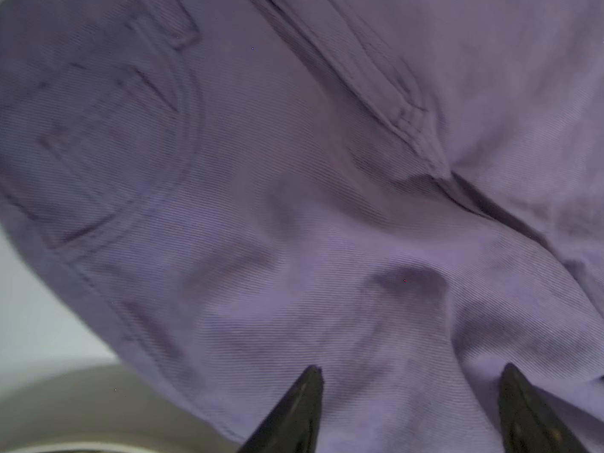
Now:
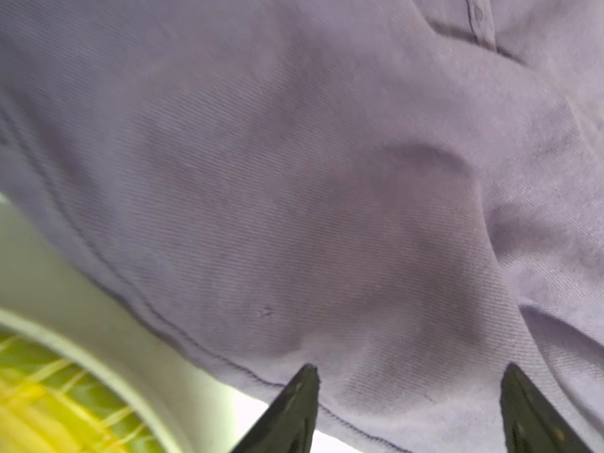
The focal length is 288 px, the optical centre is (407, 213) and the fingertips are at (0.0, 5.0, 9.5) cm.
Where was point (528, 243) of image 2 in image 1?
[489, 339]
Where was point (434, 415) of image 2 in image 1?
out of view
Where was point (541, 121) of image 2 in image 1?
[489, 246]
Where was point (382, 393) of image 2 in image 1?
out of view
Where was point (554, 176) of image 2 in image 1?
[507, 283]
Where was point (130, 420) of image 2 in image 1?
out of view
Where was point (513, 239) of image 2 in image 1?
[477, 337]
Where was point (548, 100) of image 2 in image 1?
[491, 235]
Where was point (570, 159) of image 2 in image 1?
[515, 273]
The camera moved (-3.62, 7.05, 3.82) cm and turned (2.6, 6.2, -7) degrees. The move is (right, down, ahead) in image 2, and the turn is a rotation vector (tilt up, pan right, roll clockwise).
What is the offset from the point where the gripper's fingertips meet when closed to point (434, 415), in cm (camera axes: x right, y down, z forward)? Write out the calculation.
Match in image 1: out of view, so can't triangulate
Depth ~ 12.4 cm
Right of the camera ~ 1.1 cm
Down from the camera ~ 8.1 cm
From the fingertips = (right, down, depth) - fingertips = (1.1, 8.1, 12.4) - (0.0, 5.0, 9.5) = (1.1, 3.1, 2.9) cm
Between the fingers? no
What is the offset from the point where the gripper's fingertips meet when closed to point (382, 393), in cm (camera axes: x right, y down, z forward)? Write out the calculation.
Match in image 1: out of view, so can't triangulate
Depth ~ 11.8 cm
Right of the camera ~ -1.0 cm
Down from the camera ~ 6.9 cm
From the fingertips = (right, down, depth) - fingertips = (-1.0, 6.9, 11.8) - (0.0, 5.0, 9.5) = (-1.0, 1.9, 2.3) cm
Between the fingers? no
